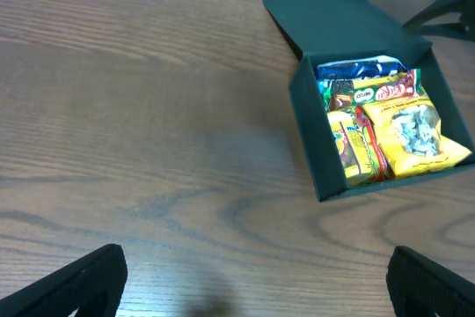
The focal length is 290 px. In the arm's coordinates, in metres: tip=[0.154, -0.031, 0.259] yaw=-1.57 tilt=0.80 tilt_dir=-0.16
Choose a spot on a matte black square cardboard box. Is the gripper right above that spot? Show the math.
Matte black square cardboard box: pixel (335, 30)
Where the gripper would land: (215, 256)
Error right in the image: about 0.167 m
Error up in the image: about 0.338 m
Image right, in the arm's axes = (cos(yaw), sin(yaw)) = (cos(-1.57), sin(-1.57)) = (0.001, -1.000)
Image up, in the arm's axes = (-sin(yaw), cos(yaw)) = (1.000, 0.001)
Move = error right * image right + error up * image up = 0.167 * (0.001, -1.000) + 0.338 * (1.000, 0.001) = (0.338, -0.167) m
Target = tip + move = (0.154, -0.031) + (0.338, -0.167) = (0.492, -0.198) m
Distance to move = sqrt(0.338^2 + (-0.167)^2) = 0.377 m
Lined up (within 0.02 m)? 0.377 >= 0.02, so no
